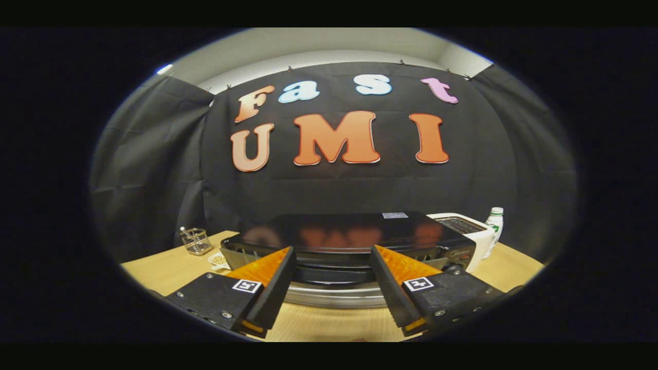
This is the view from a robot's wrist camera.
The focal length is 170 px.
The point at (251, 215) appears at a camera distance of 90.5 cm.
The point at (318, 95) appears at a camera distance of 75.9 cm.
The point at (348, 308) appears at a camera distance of 21.5 cm.
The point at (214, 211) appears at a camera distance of 94.8 cm.
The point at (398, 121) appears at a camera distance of 70.6 cm.
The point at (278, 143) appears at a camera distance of 82.3 cm.
